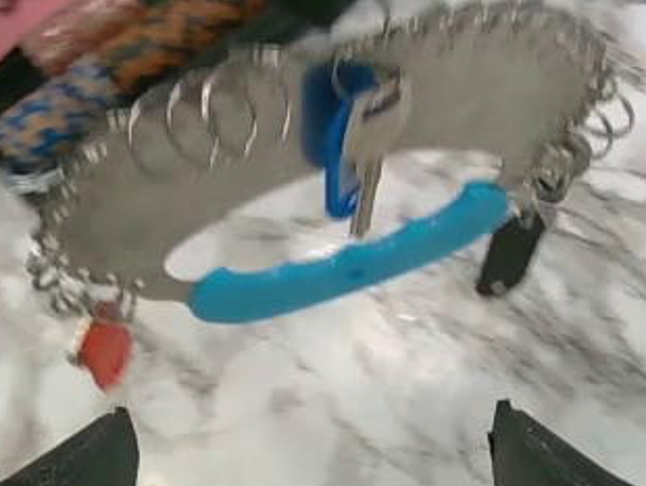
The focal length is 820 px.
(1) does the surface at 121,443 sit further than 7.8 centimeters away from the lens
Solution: yes
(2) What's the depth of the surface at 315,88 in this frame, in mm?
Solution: 208 millimeters
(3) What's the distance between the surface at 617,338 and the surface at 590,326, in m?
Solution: 0.013 meters
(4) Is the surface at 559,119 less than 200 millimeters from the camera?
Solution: no
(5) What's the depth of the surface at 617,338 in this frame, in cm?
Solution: 35.6 centimeters
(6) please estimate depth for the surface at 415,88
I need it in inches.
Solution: 8.9 inches
